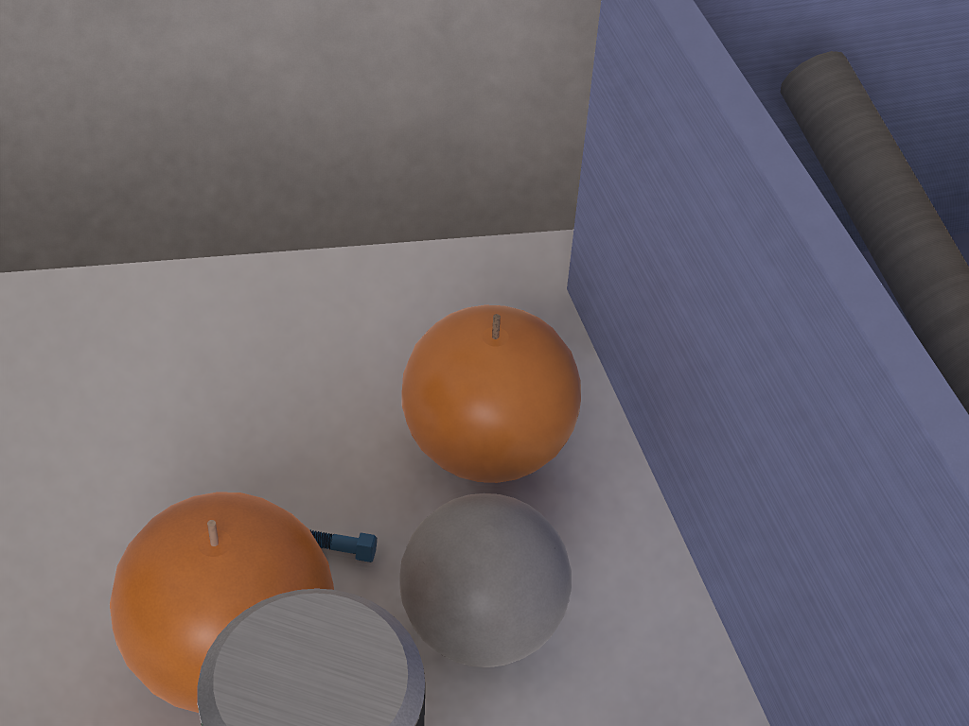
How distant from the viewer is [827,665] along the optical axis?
17.25 inches

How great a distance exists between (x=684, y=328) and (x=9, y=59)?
47.3 centimetres

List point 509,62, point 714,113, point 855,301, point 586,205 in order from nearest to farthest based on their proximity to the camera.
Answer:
point 855,301 < point 714,113 < point 586,205 < point 509,62

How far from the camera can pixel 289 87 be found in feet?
2.794

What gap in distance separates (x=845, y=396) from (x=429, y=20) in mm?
498

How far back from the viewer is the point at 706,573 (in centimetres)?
52.4

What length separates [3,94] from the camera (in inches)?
32.46

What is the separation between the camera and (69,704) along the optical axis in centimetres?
48.6

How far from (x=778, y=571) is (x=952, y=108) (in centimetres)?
23.3

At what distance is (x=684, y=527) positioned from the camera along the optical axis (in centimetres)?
53.7

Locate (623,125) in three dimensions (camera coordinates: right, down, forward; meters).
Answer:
(0.049, -0.083, 0.522)

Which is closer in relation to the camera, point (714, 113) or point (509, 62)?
point (714, 113)

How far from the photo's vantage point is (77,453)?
55.5 centimetres

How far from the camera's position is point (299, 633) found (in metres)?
0.353

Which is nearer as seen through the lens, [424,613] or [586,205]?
[424,613]

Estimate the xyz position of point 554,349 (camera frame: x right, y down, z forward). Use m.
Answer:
(0.025, -0.005, 0.527)

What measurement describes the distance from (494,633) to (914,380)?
16.4 centimetres
